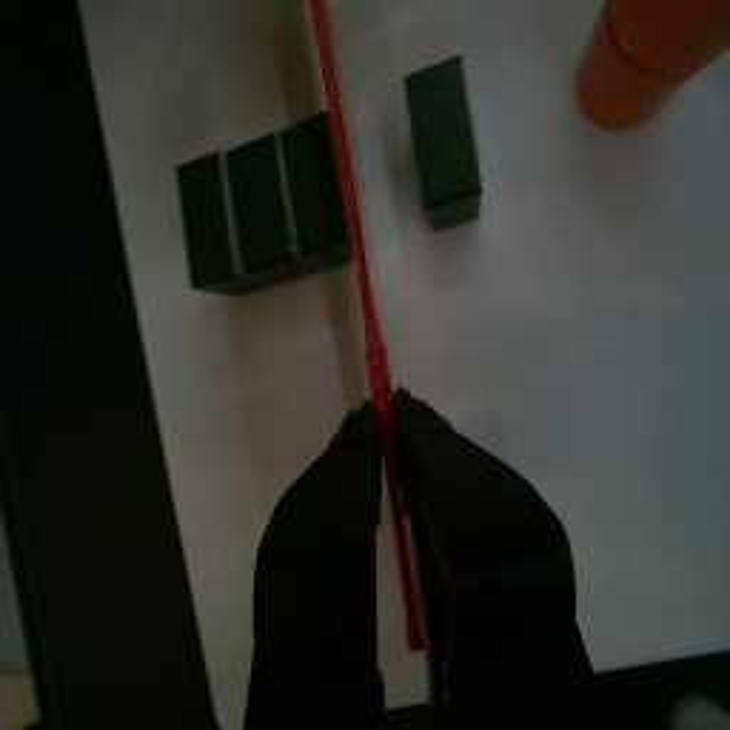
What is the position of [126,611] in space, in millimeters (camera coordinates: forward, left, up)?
(220, 119, -92)

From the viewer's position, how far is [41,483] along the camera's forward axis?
23.2 centimetres

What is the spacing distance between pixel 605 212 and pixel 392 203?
3.32 inches

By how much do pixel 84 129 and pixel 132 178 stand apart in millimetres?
35

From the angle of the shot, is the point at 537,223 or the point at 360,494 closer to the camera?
the point at 360,494

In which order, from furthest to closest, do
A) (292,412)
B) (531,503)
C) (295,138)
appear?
(292,412) → (295,138) → (531,503)

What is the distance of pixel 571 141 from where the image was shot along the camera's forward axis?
17.6 centimetres

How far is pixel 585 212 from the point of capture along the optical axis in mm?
175

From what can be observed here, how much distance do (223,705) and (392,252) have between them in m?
0.17

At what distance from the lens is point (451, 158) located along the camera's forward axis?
147 mm

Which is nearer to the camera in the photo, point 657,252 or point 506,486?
point 506,486

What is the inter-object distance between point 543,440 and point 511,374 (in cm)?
2.3

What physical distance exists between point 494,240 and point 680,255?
0.07 metres

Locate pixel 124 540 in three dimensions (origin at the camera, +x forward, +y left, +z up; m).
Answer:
(0.219, 0.120, -0.066)

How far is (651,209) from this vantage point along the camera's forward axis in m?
0.17

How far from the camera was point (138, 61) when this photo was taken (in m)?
0.22

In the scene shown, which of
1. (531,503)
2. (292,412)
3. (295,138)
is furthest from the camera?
(292,412)

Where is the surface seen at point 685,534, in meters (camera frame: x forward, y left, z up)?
(0.167, -0.120, -0.049)

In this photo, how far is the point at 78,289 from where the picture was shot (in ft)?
0.73

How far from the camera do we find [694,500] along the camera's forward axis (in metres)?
0.17

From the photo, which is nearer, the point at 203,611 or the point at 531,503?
the point at 531,503

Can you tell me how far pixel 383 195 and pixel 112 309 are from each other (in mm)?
140

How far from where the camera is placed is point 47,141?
0.747 feet
